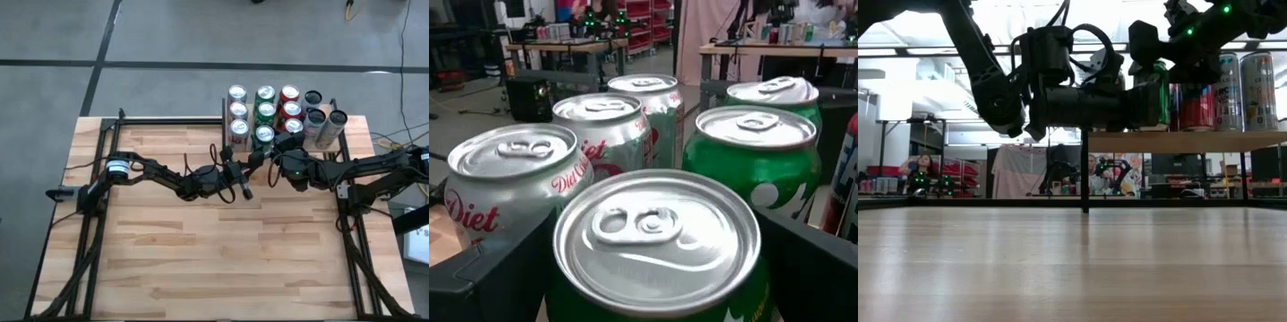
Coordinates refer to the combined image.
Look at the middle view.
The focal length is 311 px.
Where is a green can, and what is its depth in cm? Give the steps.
Position in the image: (655, 249)
Edges: (554, 255), (760, 255)
Span in the image = 760 − 554 = 206 px
True span ≈ 5.2 cm
Depth = focal length × true span ÷ span in the image = 311 × 5.2 ÷ 206 = 7.9 cm
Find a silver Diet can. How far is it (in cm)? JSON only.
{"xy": [509, 186], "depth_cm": 11.2}
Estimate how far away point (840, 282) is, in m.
0.07
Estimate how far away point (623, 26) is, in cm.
337.6
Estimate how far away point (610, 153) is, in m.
0.17
